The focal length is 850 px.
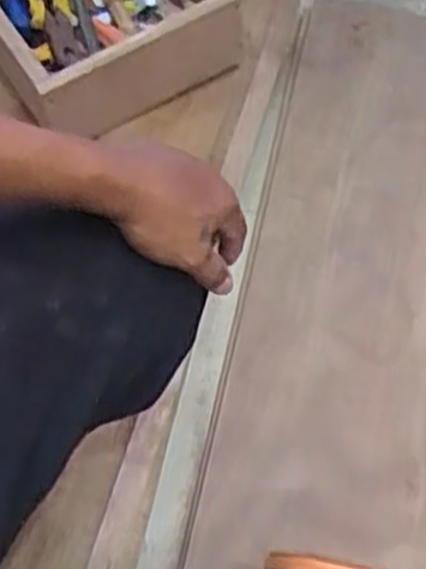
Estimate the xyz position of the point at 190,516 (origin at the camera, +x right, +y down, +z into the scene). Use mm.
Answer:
(-22, 227, 833)

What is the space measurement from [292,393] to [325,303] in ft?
0.338

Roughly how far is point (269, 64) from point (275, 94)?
4.0cm

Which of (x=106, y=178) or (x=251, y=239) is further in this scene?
(x=251, y=239)

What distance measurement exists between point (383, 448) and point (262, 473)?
123 mm

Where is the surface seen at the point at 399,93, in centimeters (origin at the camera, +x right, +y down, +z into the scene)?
(22.6, -23.3, 102.4)

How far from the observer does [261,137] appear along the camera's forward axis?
992 mm

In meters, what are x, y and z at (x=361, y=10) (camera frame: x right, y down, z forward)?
(0.192, -0.353, 1.086)

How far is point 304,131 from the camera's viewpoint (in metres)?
0.989

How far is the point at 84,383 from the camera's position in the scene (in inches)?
22.36

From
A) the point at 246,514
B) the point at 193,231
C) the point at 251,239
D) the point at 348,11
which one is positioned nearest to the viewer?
the point at 193,231

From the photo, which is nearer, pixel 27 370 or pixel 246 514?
pixel 27 370

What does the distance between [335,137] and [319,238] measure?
0.140 metres

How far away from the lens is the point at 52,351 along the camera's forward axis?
53.9 cm

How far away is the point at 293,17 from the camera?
3.593ft

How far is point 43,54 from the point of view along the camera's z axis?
95.3cm

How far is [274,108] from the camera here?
101.6cm

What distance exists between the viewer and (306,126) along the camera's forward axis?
99.3cm

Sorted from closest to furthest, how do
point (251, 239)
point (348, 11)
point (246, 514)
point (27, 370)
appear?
point (27, 370)
point (246, 514)
point (251, 239)
point (348, 11)

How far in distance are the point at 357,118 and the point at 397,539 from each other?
48.2 cm

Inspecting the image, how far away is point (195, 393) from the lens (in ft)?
2.940

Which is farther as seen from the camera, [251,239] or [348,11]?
[348,11]

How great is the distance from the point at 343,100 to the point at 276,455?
43.8 cm
